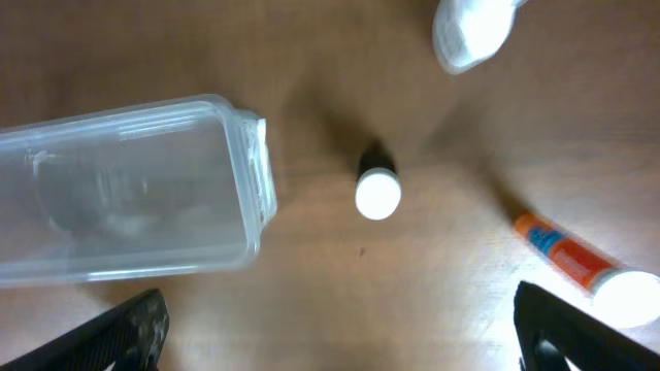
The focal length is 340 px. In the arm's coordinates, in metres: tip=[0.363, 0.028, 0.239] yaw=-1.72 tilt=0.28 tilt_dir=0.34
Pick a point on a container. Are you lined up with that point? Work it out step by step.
Container: at (138, 199)
Spot straight below the gripper: (354, 199)
Error right in the picture ≈ -0.253 m
Error up in the picture ≈ -0.034 m
Picture right, in the arm's axes = (cos(yaw), sin(yaw)) = (cos(-1.72), sin(-1.72)) = (-0.149, -0.989)
Picture up, in the arm's axes = (-sin(yaw), cos(yaw)) = (0.989, -0.149)
Move = error right · picture right + error up · picture up = -0.253 · (-0.149, -0.989) + (-0.034) · (0.989, -0.149) = (0.004, 0.255) m
Target = tip + move = (0.363, 0.028) + (0.004, 0.255) = (0.367, 0.283) m
Distance to move = √(0.004² + 0.255²) = 0.255 m
Lined up (within 0.02 m)? 0.255 ≥ 0.02, so no
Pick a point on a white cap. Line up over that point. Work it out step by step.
White cap: at (378, 187)
Spot straight below the gripper: (354, 199)
Error right in the picture ≈ 0.016 m
Error up in the picture ≈ 0.009 m
Picture right, in the arm's axes = (cos(yaw), sin(yaw)) = (cos(-1.72), sin(-1.72)) = (-0.149, -0.989)
Picture up, in the arm's axes = (-sin(yaw), cos(yaw)) = (0.989, -0.149)
Move = error right · picture right + error up · picture up = 0.016 · (-0.149, -0.989) + 0.009 · (0.989, -0.149) = (0.007, -0.017) m
Target = tip + move = (0.363, 0.028) + (0.007, -0.017) = (0.370, 0.011) m
Distance to move = √(0.007² + (-0.017)²) = 0.018 m
Lined up before moving (within 0.02 m)? 0.018 < 0.02, so yes
